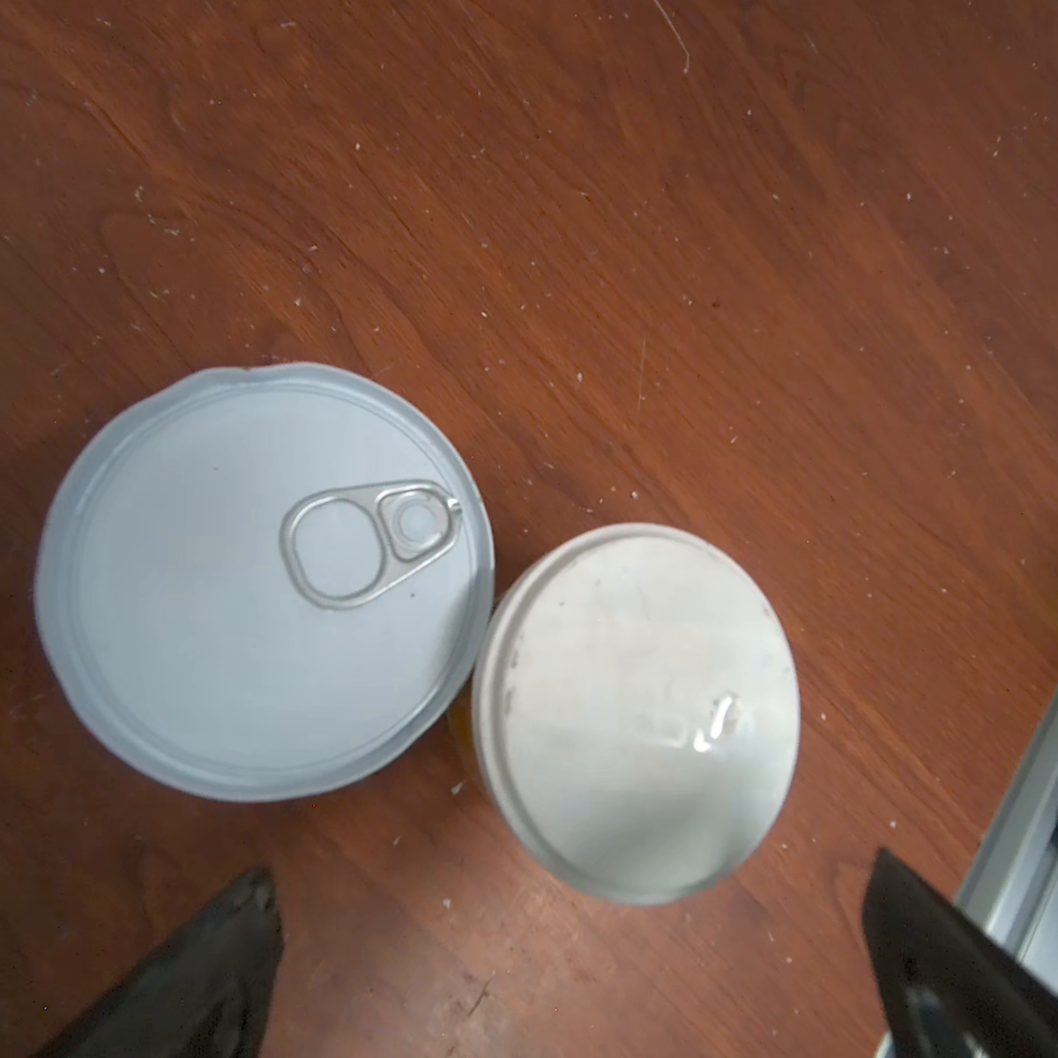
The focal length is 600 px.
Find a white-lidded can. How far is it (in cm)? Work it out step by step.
Location: (633, 677)
Edges: (542, 559), (735, 867)
Apparent size = sqrt((735 - 542)^2 + (867 - 559)^2) = 363 px
Real size ≈ 6.5 cm
Distance = focal length * real size / apparent size = 600 * 6.5 / 363 = 10.7 cm
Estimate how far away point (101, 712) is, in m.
0.098
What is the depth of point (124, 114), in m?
0.173
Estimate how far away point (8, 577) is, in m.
0.147
